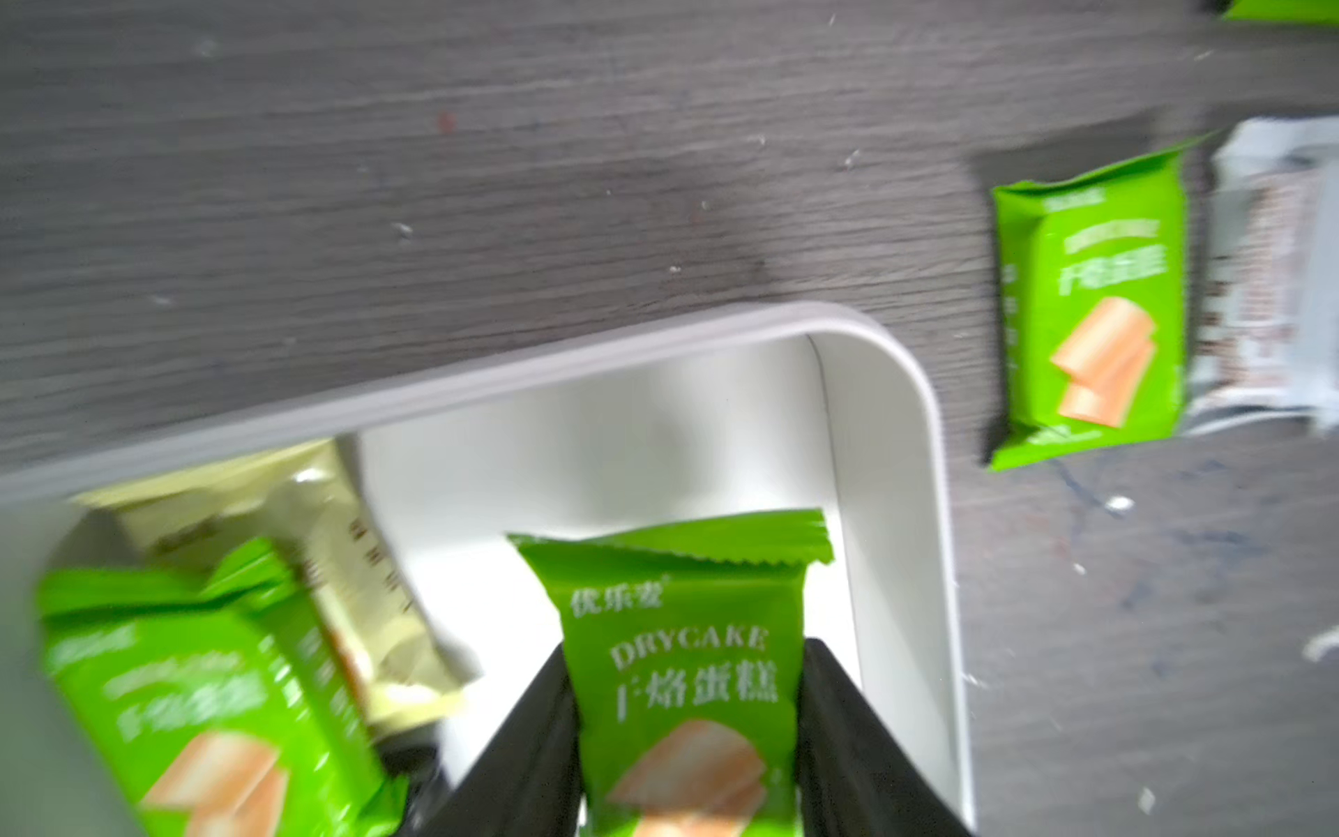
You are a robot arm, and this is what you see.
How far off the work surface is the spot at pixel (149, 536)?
0.7in.
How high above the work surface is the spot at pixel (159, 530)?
0.7in.
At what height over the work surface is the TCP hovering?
1.7in.
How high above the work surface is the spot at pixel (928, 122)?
0.0in.
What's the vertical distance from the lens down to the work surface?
5.0in.
